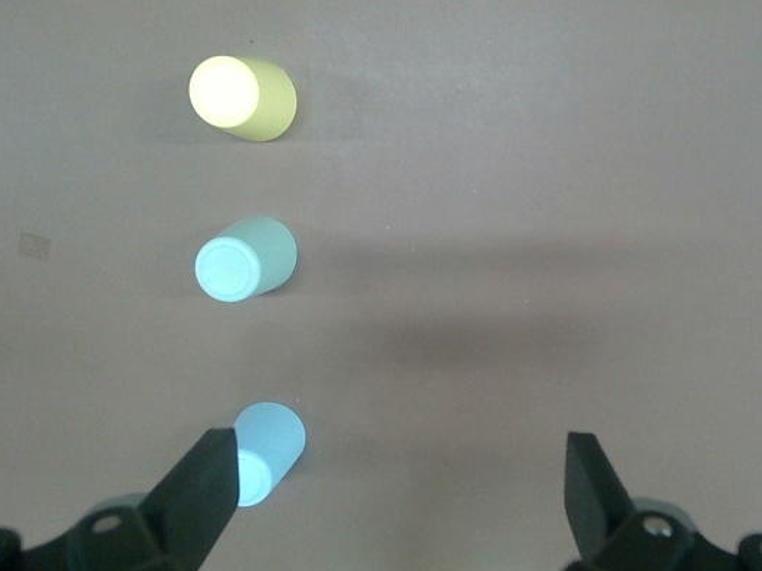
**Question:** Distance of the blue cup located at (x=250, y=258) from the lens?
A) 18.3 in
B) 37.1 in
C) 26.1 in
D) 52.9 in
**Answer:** A

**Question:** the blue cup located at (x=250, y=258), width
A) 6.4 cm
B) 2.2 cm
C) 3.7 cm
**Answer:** A

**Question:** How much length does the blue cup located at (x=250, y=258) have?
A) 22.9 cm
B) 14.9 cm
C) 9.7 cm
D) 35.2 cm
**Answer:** C

